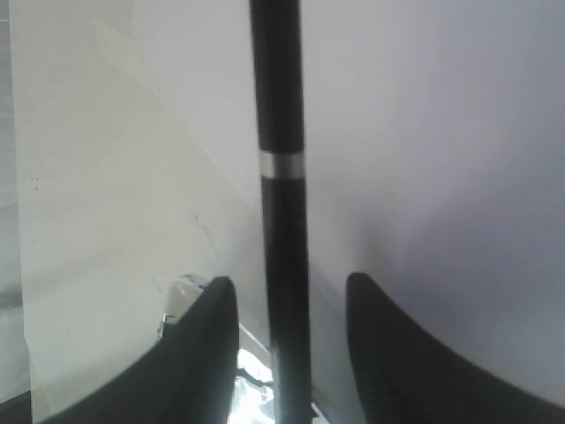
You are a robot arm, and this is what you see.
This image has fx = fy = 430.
Depth-wise, the spot at pixel 15,293 exceeds the spot at pixel 530,65 by 1.01 meters.
From the lens, the spot at pixel 410,79 is about 0.10 meters away.
Of the spot at pixel 109,283 and the spot at pixel 535,57, the one farther from the camera is the spot at pixel 109,283.
